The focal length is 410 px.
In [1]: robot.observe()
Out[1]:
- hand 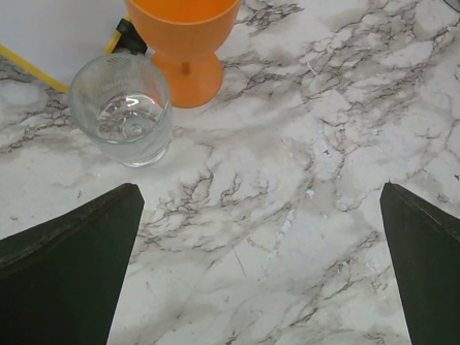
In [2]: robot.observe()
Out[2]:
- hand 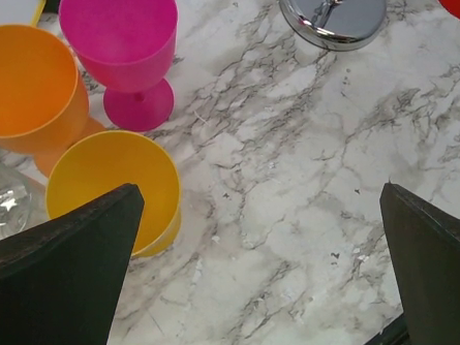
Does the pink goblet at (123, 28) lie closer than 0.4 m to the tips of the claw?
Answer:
yep
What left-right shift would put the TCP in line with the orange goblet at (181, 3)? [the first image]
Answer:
Estimate: 0.073 m left.
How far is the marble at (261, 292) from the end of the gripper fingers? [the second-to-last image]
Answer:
Approximately 0.259 m.
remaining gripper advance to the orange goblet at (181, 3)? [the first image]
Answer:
Approximately 0.218 m.
